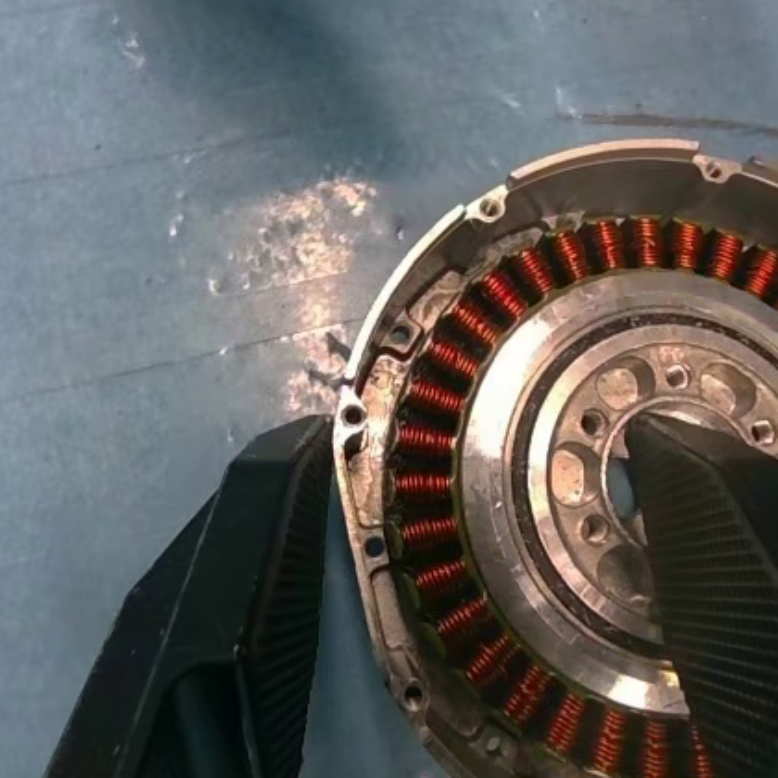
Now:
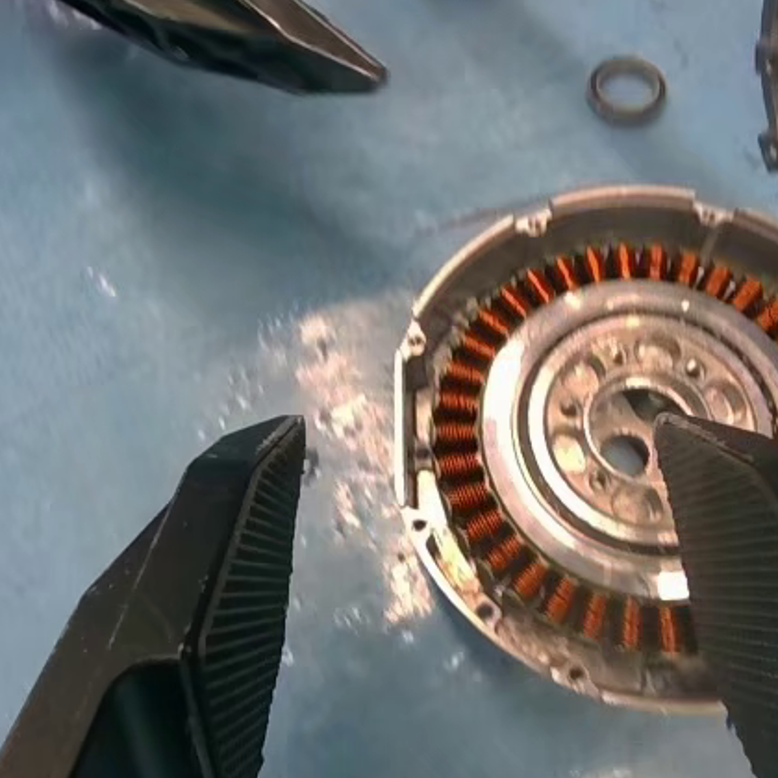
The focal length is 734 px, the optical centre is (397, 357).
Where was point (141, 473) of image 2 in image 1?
[86, 326]
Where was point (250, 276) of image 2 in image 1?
[292, 108]
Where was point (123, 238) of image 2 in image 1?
out of view
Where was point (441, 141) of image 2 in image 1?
[579, 11]
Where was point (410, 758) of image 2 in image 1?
[346, 767]
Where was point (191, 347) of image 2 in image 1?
[191, 177]
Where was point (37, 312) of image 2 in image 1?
out of view
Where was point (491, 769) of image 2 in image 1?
out of view
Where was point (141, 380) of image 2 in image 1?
[113, 202]
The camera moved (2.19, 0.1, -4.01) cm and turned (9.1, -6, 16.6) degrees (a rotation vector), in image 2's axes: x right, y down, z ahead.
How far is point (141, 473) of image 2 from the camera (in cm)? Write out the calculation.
In image 1: (86, 326)
Lens distortion: small
Corrected for the turn = (86, 326) rotated by (-9.1, 6, -16.6) degrees = (189, 518)
Shift in x = 189 - 141 = 48 px
Pixels from centre = 189 - 397 = -208 px
Depth = (focal length · move right - pixels from centre · move ahead) / shift = (734 · 2.19 - (-208) · (-4.01)) / 48 = (1607.46 - 834.08) / 48 = 773.38 / 48 = 16.1 cm
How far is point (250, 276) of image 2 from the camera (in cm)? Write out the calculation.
In image 1: (292, 108)
Lens distortion: small
Corrected for the turn = (292, 108) rotated by (-9.1, 6, -16.6) degrees = (324, 260)
Shift in x = 324 - 250 = 74 px
Pixels from centre = 324 - 397 = -73 px
Depth = (focal length · move right - pixels from centre · move ahead) / shift = (734 · 2.19 - (-73) · (-4.01)) / 74 = (1607.46 - 292.73) / 74 = 1314.73 / 74 = 17.8 cm
